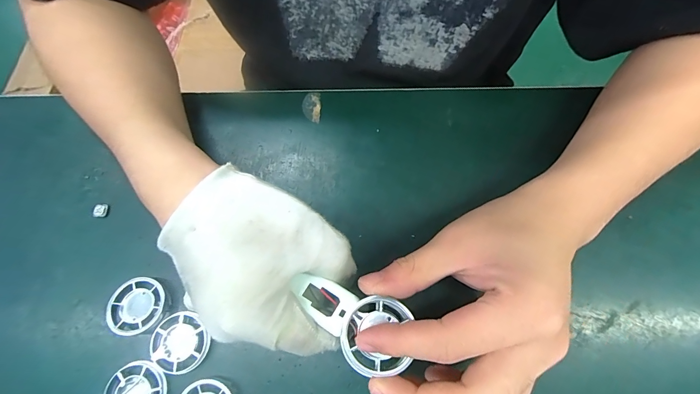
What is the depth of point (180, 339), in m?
0.227
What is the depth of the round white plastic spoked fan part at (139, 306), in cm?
23.5
